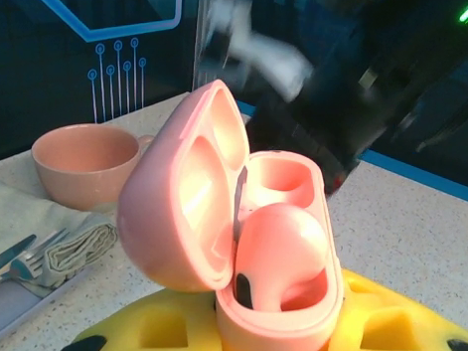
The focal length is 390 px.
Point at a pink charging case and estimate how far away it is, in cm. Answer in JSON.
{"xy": [182, 204], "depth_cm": 6.2}
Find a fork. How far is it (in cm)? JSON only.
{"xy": [20, 269], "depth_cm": 35.3}
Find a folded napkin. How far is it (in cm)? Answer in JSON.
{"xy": [11, 215], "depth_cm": 40.9}
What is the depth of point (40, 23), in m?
0.519
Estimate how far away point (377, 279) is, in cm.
44.7
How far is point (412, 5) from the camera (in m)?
0.189
